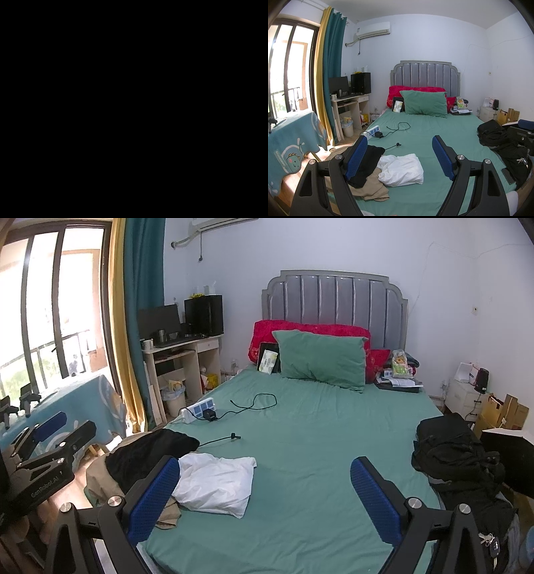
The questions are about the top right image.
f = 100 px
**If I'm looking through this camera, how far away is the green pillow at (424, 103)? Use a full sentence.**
From the viewpoint of this photo, the green pillow at (424, 103) is 55.8 inches away.

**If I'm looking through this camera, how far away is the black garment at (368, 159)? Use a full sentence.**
From the viewpoint of this photo, the black garment at (368, 159) is 19.0 inches away.

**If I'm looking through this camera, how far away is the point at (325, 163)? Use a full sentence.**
From the viewpoint of this photo, the point at (325, 163) is 2.8 inches away.

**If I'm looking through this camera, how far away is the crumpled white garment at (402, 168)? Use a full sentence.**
From the viewpoint of this photo, the crumpled white garment at (402, 168) is 18.7 inches away.

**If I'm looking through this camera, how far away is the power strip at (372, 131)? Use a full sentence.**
From the viewpoint of this photo, the power strip at (372, 131) is 35.1 inches away.

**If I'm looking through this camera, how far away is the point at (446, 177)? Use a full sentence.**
From the viewpoint of this photo, the point at (446, 177) is 16.6 inches away.

